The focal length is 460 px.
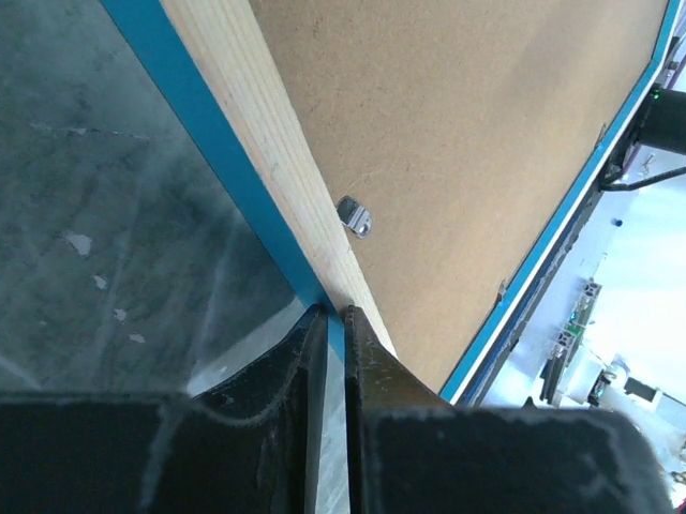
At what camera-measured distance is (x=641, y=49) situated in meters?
0.391

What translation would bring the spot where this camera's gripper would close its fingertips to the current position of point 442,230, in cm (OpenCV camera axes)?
(4.8, -3.0, 6.2)

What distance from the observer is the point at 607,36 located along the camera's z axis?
0.296 m

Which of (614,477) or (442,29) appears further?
(442,29)

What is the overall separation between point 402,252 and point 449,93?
0.063m

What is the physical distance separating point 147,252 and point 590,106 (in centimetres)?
33.5

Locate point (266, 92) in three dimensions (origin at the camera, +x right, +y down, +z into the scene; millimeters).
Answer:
(-15, -32, 89)

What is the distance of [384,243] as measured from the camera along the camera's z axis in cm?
17.4

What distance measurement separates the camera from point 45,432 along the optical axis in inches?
1.29

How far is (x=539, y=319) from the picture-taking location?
0.573 m

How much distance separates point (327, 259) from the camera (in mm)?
127

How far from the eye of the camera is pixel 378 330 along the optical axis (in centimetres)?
16.9

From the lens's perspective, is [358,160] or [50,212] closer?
[50,212]

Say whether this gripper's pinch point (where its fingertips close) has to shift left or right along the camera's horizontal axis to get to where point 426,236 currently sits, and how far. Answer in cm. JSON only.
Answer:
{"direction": "right", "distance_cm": 3.8}

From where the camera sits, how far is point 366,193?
152mm

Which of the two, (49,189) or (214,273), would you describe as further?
(214,273)

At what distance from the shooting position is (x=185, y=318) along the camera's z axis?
12.2 cm

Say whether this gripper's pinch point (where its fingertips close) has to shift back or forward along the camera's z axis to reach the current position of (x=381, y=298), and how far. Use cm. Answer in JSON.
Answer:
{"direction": "forward", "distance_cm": 4.0}

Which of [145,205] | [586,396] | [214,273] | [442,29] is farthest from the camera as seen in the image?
[586,396]

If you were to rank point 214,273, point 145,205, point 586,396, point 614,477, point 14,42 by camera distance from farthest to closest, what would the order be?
point 586,396 → point 214,273 → point 145,205 → point 14,42 → point 614,477

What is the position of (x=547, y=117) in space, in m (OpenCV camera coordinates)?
(0.118, -0.081, 0.263)

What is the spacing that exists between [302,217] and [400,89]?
60mm

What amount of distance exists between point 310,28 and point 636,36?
368 millimetres

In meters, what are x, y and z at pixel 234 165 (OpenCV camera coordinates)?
(-0.024, -0.020, 0.101)

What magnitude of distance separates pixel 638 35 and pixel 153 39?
1.351 ft

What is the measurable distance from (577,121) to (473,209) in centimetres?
15.1

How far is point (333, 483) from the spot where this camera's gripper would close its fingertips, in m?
0.137
